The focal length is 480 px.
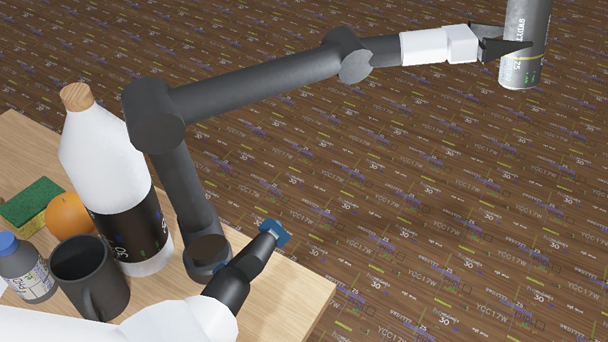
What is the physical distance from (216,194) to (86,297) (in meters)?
1.061

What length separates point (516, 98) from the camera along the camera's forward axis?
200.0 cm

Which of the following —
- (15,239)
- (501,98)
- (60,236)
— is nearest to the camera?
(15,239)

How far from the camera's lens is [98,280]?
0.593m

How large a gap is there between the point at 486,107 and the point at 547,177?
0.396 metres

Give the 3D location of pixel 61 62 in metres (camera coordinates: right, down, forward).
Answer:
(-1.072, -0.478, 2.114)

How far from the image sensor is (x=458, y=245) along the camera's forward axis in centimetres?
151.0

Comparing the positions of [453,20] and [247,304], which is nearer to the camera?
[247,304]

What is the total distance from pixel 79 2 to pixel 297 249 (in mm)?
1857

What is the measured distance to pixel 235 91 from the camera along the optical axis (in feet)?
1.713

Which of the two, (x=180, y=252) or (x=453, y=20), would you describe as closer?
(x=180, y=252)

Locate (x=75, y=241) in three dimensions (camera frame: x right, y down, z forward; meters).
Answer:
(-0.296, 0.092, 0.621)

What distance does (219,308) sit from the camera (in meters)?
0.439

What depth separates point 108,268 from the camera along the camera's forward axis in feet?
1.977

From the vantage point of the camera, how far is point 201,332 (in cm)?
39.9

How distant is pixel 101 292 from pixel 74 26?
208.5 centimetres

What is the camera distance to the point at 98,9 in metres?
2.413

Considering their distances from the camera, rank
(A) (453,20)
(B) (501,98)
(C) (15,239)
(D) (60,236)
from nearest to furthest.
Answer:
(C) (15,239)
(D) (60,236)
(B) (501,98)
(A) (453,20)

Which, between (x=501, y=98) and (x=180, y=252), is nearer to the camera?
(x=180, y=252)

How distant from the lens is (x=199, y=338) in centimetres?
39.0

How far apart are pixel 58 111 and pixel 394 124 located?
52.54 inches

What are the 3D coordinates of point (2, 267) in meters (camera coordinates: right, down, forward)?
(-0.382, 0.122, 0.606)

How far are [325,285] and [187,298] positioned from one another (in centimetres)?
29.1
